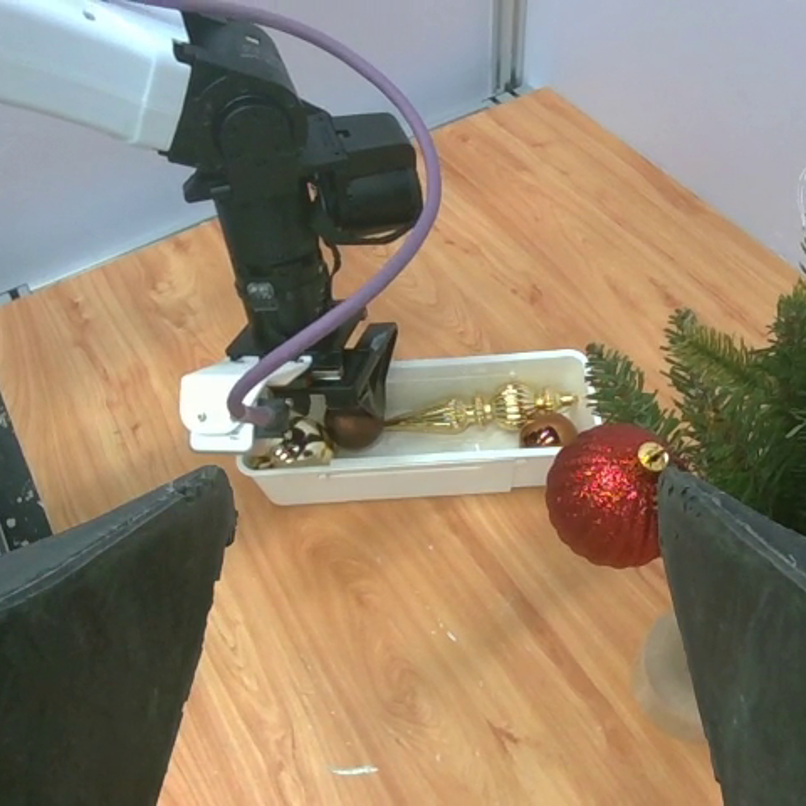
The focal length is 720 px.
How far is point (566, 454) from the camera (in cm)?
28.7
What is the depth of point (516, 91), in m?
0.96
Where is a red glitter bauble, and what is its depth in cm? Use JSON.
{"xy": [601, 486], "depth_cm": 27.1}
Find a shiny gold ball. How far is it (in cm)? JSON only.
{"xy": [546, 432], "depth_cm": 56.2}
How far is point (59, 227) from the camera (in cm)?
76.5
